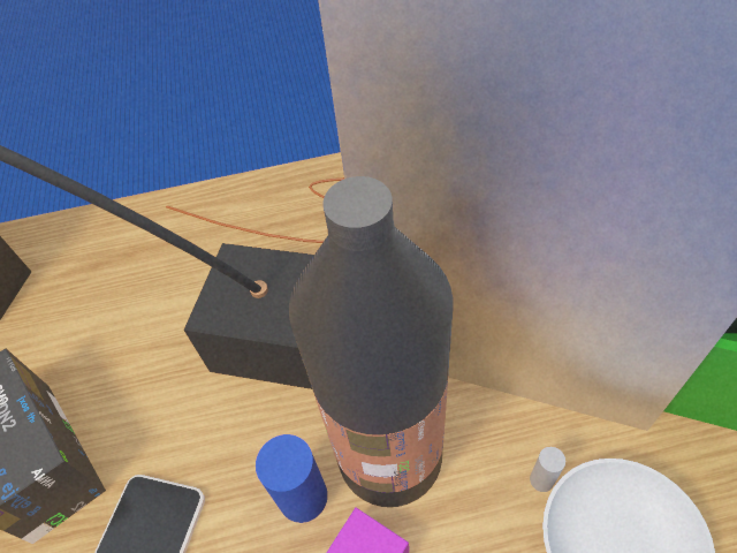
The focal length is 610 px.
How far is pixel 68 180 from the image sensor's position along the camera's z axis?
0.362 metres

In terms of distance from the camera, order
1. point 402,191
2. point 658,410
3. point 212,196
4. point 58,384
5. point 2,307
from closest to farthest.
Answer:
point 402,191
point 658,410
point 58,384
point 2,307
point 212,196

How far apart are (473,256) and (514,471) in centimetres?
20.4

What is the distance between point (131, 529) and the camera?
1.590 ft

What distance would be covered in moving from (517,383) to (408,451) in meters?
0.161

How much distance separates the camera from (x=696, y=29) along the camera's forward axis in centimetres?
24.1

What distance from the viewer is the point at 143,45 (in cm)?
198.5

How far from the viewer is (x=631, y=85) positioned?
0.881 feet

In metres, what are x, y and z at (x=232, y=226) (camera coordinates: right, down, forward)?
(-0.151, -0.055, 0.674)

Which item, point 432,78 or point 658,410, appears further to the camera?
point 658,410

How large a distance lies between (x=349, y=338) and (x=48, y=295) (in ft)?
1.564

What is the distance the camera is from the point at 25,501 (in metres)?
0.453

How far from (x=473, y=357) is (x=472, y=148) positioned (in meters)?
0.228

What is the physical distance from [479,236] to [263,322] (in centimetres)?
20.8

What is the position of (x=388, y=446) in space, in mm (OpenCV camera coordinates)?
(13, 106, 379)

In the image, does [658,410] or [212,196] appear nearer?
[658,410]

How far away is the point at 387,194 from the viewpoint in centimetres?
26.3

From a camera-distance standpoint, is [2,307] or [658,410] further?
[2,307]

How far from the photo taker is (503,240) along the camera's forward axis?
1.240 feet

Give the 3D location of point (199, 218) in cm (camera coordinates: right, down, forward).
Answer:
(-19.0, -6.5, 68.6)

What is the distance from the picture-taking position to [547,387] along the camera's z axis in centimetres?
50.6

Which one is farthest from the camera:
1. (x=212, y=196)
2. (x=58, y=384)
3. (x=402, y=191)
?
(x=212, y=196)

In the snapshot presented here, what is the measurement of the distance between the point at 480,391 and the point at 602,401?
102mm
